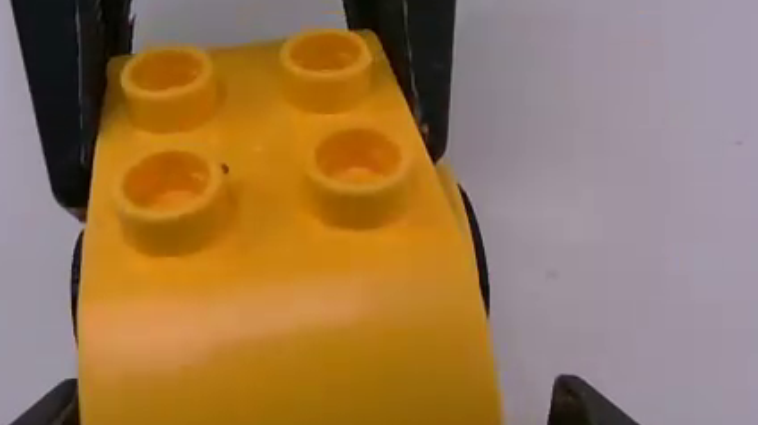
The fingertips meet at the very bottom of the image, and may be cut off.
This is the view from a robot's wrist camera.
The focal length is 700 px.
### From where this photo was taken, how far away is the yellow block at [292, 406]? In metres, please.
That's 0.057 meters.

### Please give the horizontal and the vertical move that line up the jaws with the yellow block at [292, 406]. In metres, please.
0.003 meters to the left and 0.030 meters up, roughly.

